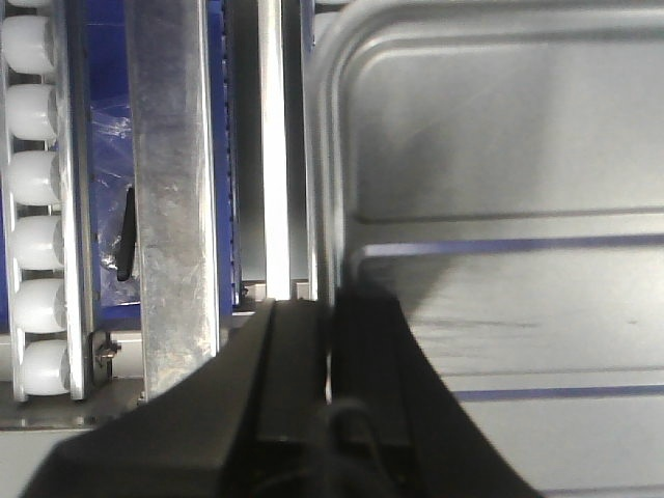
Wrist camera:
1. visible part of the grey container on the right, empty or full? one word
empty
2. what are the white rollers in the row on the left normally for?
They let boxes or bins slide along easily.
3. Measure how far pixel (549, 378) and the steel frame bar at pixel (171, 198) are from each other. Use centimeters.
17.7
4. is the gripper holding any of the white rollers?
no, none of them
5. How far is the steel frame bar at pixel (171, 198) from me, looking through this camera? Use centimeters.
24.4
